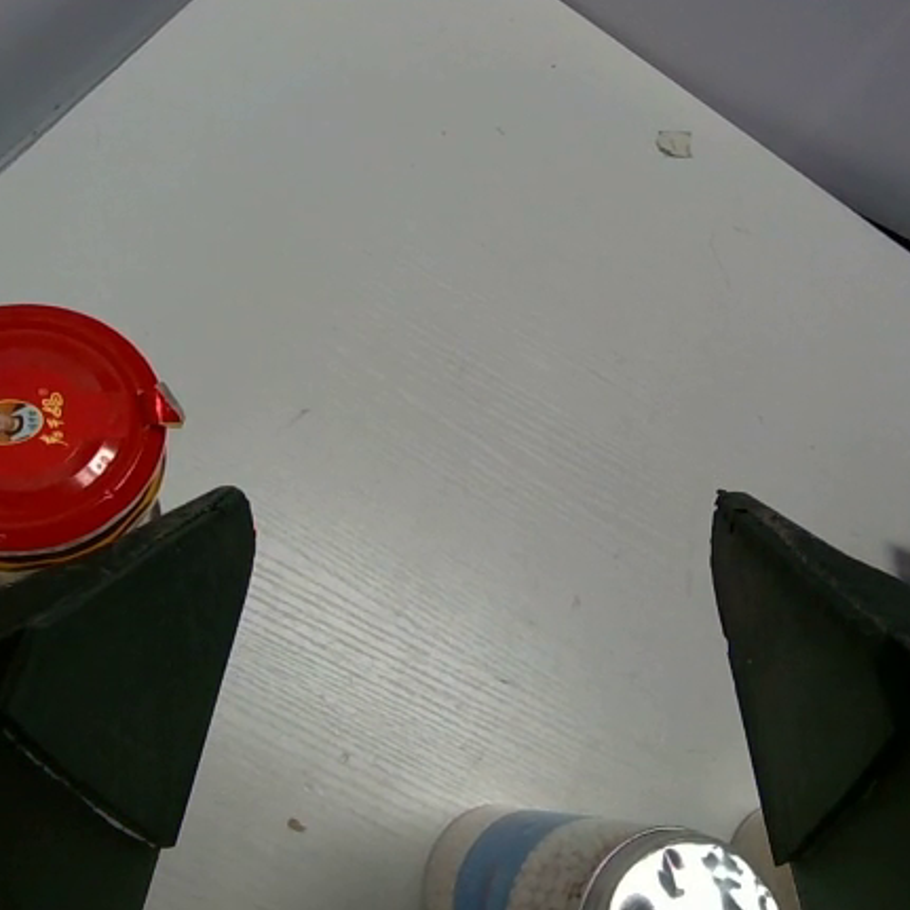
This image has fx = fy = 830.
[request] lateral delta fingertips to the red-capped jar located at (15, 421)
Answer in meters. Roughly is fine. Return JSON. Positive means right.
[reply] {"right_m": -0.12}
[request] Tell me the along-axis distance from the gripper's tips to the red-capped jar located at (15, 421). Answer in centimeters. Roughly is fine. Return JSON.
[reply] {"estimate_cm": 4}
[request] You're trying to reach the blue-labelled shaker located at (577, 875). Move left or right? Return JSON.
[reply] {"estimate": "right"}
